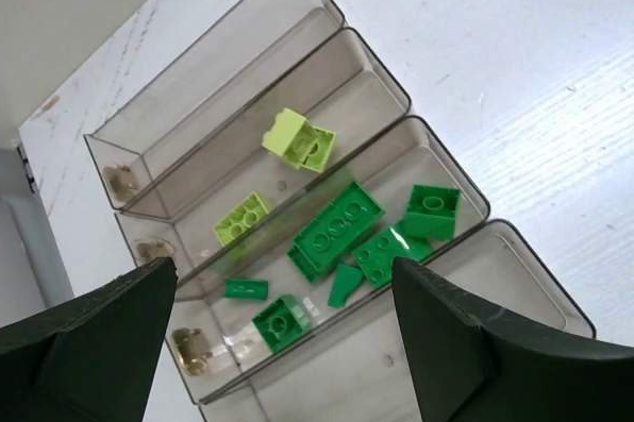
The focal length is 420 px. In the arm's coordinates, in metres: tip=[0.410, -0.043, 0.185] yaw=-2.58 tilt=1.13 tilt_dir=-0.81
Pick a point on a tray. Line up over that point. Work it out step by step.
Tray: at (332, 405)
Going straight down, the gripper lands at: (375, 283)
Error right in the picture ≈ -0.043 m
Error up in the picture ≈ -0.087 m
Picture right, in the arm's axes = (cos(yaw), sin(yaw)) = (cos(-2.58), sin(-2.58)) = (-0.846, -0.533)
Picture up, in the arm's axes = (-sin(yaw), cos(yaw)) = (0.533, -0.846)
Move = error right · picture right + error up · picture up = -0.043 · (-0.846, -0.533) + (-0.087) · (0.533, -0.846) = (-0.010, 0.097) m
Goal = tip + move = (0.410, -0.043) + (-0.010, 0.097) = (0.400, 0.054) m
Length of the move = √((-0.010)² + 0.097²) = 0.098 m
Lined up before moving (within 0.02 m)? 0.098 ≥ 0.02, so no
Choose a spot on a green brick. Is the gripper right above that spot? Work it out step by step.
Green brick: at (432, 209)
Going straight down, the gripper lands at: (375, 283)
Error right in the picture ≈ 0.040 m
Error up in the picture ≈ 0.045 m
Picture right, in the arm's axes = (cos(yaw), sin(yaw)) = (cos(-2.58), sin(-2.58)) = (-0.846, -0.533)
Picture up, in the arm's axes = (-sin(yaw), cos(yaw)) = (0.533, -0.846)
Move = error right · picture right + error up · picture up = 0.040 · (-0.846, -0.533) + 0.045 · (0.533, -0.846) = (-0.010, -0.059) m
Goal = tip + move = (0.410, -0.043) + (-0.010, -0.059) = (0.400, -0.102) m
Length of the move = √((-0.010)² + (-0.059)²) = 0.060 m
Lined up (within 0.02 m)? 0.060 ≥ 0.02, so no
